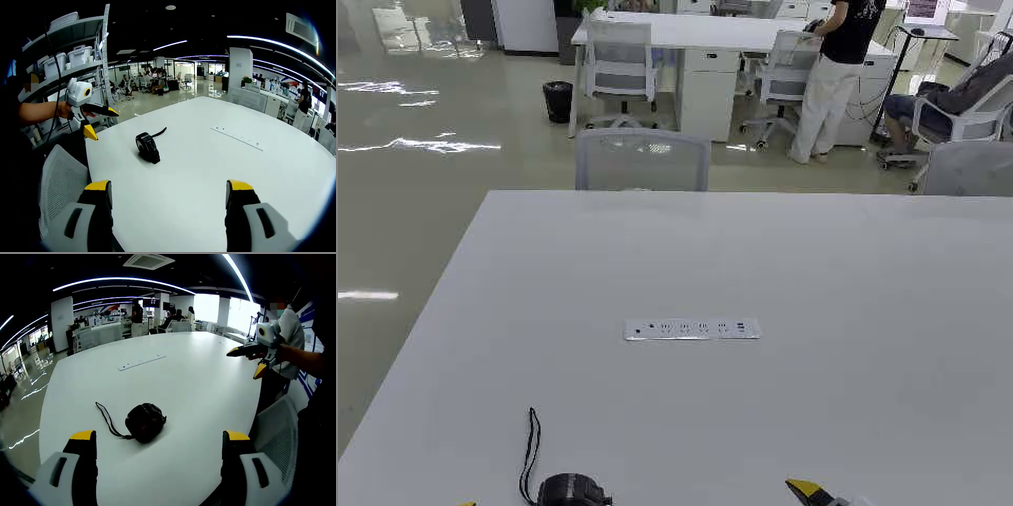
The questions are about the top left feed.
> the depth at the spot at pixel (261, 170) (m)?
Maybe 0.275 m.
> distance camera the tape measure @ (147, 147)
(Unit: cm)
Looks like 35.1 cm.
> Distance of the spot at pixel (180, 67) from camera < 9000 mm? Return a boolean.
True
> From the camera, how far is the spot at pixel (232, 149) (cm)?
Estimated at 39.6 cm.
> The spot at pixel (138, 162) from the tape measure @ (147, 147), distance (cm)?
Close to 7.2 cm.
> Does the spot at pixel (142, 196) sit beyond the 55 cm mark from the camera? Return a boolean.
False
